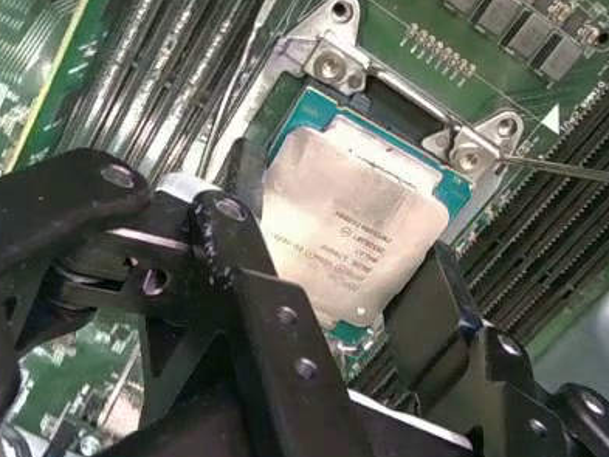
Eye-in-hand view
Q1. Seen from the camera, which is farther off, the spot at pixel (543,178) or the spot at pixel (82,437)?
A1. spot at pixel (82,437)

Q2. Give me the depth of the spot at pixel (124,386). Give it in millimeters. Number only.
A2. 221

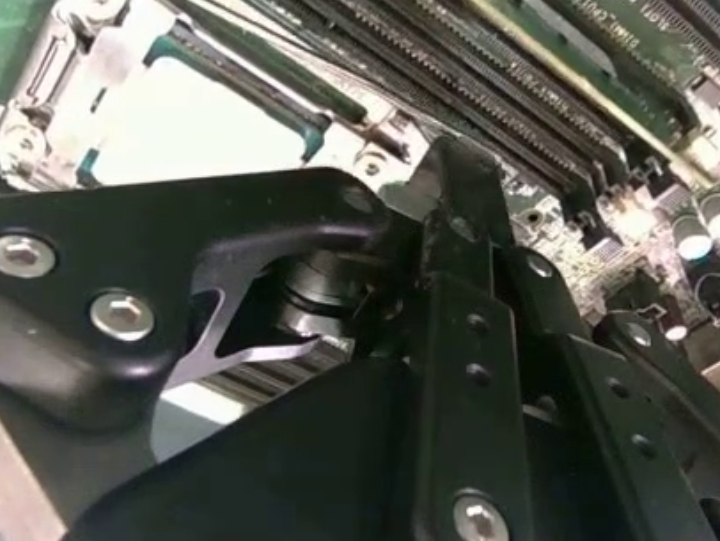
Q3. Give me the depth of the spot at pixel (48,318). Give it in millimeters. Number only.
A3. 71

